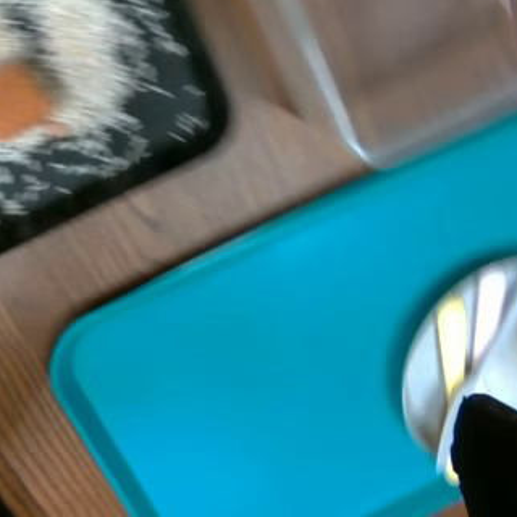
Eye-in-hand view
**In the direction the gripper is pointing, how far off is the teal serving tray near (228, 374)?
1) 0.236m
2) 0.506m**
1)

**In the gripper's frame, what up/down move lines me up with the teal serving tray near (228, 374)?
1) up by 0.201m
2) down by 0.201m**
2)

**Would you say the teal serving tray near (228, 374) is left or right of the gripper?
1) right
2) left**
1)

